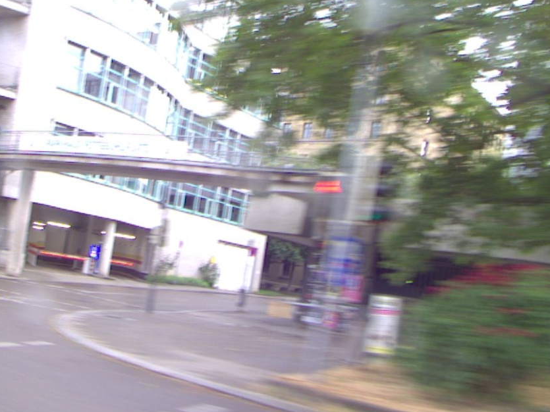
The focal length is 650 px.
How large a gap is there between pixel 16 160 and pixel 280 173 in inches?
539

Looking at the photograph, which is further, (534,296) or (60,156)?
(60,156)

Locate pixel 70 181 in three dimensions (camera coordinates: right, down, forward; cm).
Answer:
(-1109, -129, 3440)

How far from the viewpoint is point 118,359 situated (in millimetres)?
9443

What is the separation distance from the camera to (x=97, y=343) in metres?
10.7

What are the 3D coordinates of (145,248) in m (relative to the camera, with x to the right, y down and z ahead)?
(-9.06, 2.81, 44.50)

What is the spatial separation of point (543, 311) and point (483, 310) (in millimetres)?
670

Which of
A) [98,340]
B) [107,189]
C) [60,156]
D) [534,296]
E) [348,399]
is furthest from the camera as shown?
[107,189]

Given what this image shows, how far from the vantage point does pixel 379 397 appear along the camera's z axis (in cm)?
806

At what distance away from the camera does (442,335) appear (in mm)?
8699

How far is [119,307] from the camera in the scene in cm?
2112

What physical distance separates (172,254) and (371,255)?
25524mm

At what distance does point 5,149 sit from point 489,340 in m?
29.3

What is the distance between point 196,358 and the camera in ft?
35.1

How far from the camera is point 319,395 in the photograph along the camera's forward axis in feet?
25.9

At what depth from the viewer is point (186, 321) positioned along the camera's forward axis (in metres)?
18.8

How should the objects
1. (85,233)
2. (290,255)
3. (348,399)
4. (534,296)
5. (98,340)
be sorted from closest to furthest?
(348,399)
(534,296)
(98,340)
(85,233)
(290,255)

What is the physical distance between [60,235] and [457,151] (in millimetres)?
42749

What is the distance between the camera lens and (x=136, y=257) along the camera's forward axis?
163 ft

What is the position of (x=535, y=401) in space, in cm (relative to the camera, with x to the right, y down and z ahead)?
(386, 283, 1002)

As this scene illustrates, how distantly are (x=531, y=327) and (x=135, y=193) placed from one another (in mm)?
32728

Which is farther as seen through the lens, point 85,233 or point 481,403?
point 85,233

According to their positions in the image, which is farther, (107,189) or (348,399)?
(107,189)
